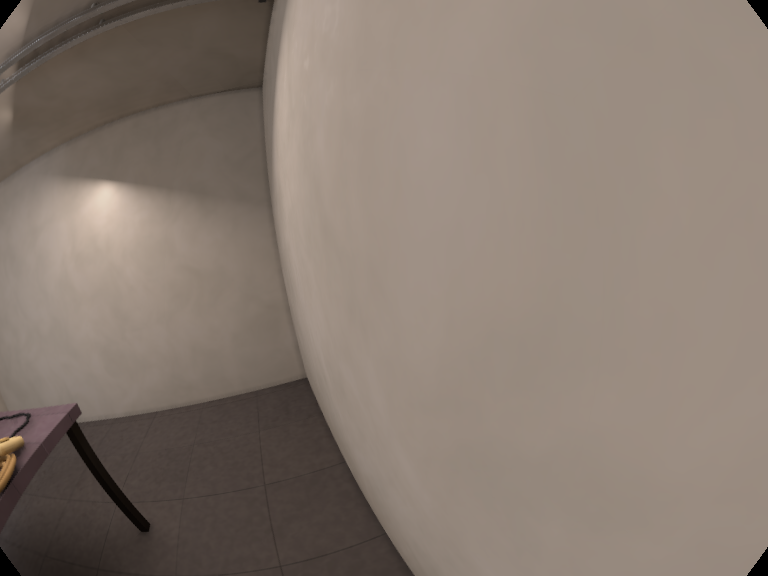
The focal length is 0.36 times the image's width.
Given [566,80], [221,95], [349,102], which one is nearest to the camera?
[566,80]

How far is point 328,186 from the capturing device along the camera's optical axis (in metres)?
0.420

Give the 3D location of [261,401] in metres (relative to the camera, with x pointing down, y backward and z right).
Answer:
(0.878, -1.894, -0.947)

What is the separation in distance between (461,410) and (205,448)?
1.882 metres

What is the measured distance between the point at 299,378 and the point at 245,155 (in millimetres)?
1869

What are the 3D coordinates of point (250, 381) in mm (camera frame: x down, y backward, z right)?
(773, -2038, -1103)

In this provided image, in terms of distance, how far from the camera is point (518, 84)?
0.098 m

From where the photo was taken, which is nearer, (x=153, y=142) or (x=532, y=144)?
(x=532, y=144)

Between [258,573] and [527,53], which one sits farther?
[258,573]

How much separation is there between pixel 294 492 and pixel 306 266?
43.02 inches

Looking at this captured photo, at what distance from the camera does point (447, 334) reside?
0.208 m

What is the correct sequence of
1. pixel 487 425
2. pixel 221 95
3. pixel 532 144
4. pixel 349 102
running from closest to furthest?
pixel 532 144 → pixel 487 425 → pixel 349 102 → pixel 221 95

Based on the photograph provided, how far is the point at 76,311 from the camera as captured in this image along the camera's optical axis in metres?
1.286

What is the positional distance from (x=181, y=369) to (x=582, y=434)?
2.480m

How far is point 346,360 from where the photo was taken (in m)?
0.566

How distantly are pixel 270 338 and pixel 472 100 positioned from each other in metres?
2.230

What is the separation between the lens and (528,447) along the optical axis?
142 millimetres

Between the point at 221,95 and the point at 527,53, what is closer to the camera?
the point at 527,53

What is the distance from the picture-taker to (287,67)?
0.614 m

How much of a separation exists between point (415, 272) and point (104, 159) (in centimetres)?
268.9

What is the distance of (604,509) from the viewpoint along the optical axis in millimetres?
84

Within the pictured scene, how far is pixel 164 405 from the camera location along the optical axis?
1715mm

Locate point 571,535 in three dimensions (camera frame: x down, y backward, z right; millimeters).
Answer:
(164, -102, 124)
